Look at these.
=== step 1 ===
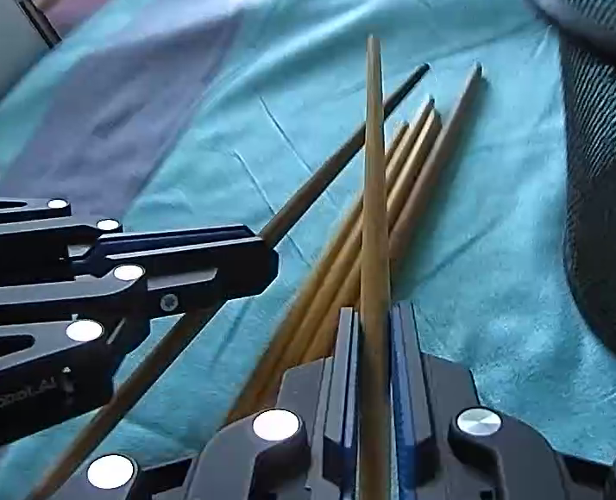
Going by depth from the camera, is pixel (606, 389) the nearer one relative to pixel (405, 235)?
yes

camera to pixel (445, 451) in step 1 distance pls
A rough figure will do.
Depth: 8 centimeters.

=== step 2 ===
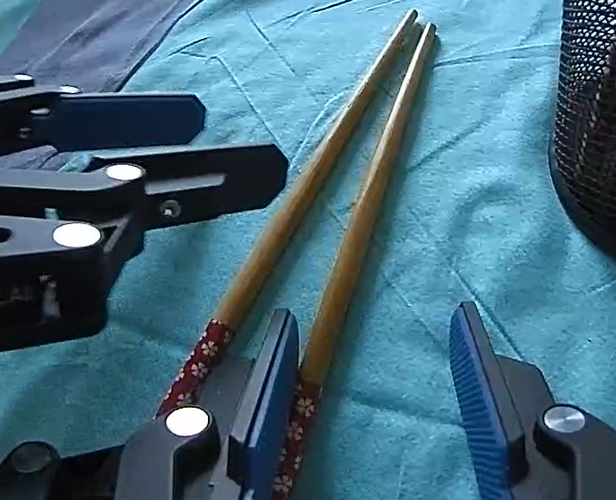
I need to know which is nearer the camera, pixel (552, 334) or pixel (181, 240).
Pixel (552, 334) is the nearer one.

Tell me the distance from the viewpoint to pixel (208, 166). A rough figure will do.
Roughly 12 centimeters from the viewpoint.

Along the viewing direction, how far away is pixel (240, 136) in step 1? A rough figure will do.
I'd say 24 centimeters.

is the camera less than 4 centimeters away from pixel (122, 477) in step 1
no

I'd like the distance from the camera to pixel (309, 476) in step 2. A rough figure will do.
The camera is 12 centimeters from pixel (309, 476) in step 2.

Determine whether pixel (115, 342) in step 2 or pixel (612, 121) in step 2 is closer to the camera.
Pixel (612, 121) in step 2 is in front.

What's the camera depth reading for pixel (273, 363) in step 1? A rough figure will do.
Around 16 centimeters.

